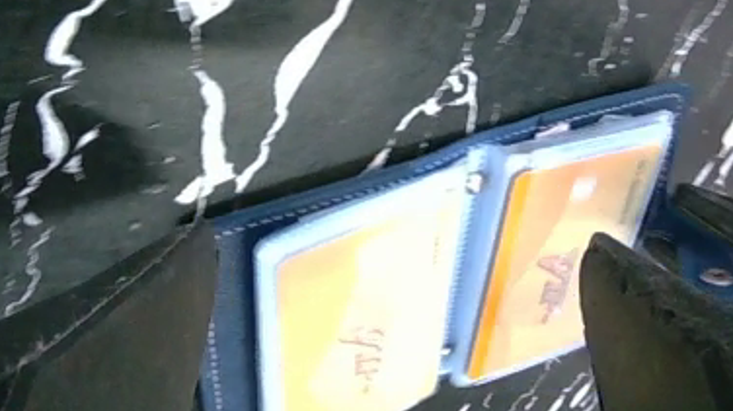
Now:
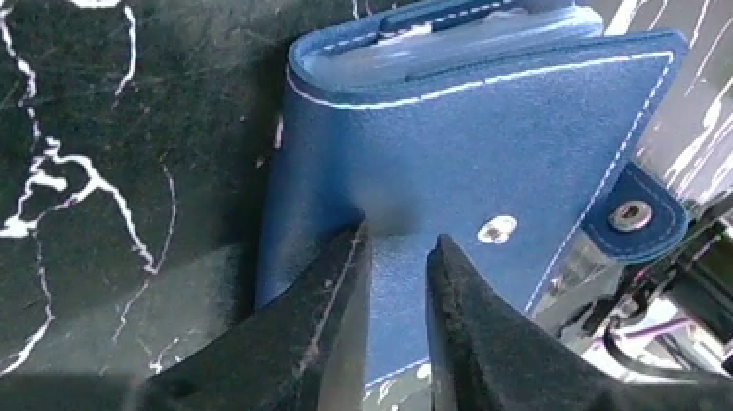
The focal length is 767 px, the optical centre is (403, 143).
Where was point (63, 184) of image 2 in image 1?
[458, 89]
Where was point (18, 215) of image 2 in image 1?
[434, 99]
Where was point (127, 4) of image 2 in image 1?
out of view
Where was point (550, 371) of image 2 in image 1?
on the gripper
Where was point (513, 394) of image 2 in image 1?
on the gripper
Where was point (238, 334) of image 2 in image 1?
on the gripper
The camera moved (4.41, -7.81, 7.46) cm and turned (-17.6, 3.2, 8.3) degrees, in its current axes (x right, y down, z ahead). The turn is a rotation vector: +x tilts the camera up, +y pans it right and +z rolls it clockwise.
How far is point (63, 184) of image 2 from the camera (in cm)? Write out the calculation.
Same point in image 1: (458, 89)
Lens distortion: small
Corrected for the turn = (458, 89) rotated by (17.6, -3.2, -8.3) degrees = (390, -165)
Disparity in y = -165 − 184 = -349 px
Pixels from centre = -165 − 143 = -308 px
Depth = (focal length × move down − pixels from centre × move ahead) / disparity = (767 × (-7.81) − (-308) × 7.46) / (-349) = (-5990.27 − (-2297.68)) / (-349) = -3692.59 / (-349) = 10.6 cm
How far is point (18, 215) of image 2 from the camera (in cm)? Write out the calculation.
Same point in image 1: (434, 99)
Lens distortion: small
Corrected for the turn = (434, 99) rotated by (17.6, -3.2, -8.3) degrees = (367, -150)
Disparity in y = -150 − 215 = -365 px
Pixels from centre = -150 − 143 = -293 px
Depth = (focal length × move down − pixels from centre × move ahead) / disparity = (767 × (-7.81) − (-293) × 7.46) / (-365) = (-5990.27 − (-2185.78)) / (-365) = -3804.49 / (-365) = 10.4 cm
